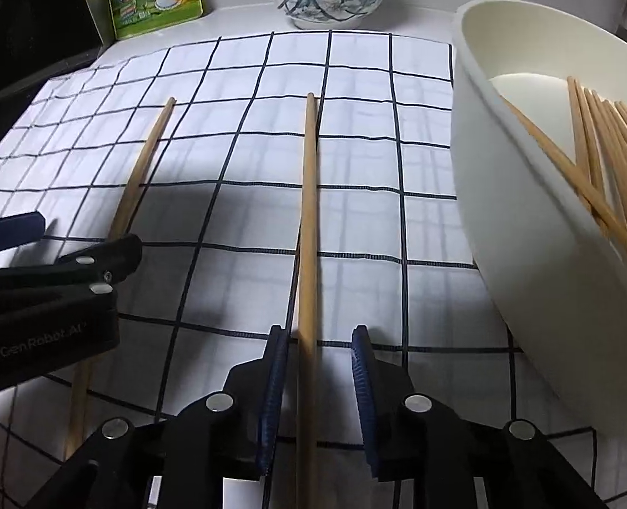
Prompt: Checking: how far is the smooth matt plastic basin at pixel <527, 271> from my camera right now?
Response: about 3.5 inches

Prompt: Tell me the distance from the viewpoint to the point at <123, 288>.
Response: about 5.7 inches

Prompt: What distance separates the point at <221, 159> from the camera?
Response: about 7.2 inches

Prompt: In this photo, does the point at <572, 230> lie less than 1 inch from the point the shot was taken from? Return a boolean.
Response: false

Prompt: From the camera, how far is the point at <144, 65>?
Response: about 9.6 inches

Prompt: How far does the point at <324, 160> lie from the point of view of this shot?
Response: about 7.1 inches

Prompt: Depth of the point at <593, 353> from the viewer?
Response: about 2.7 inches

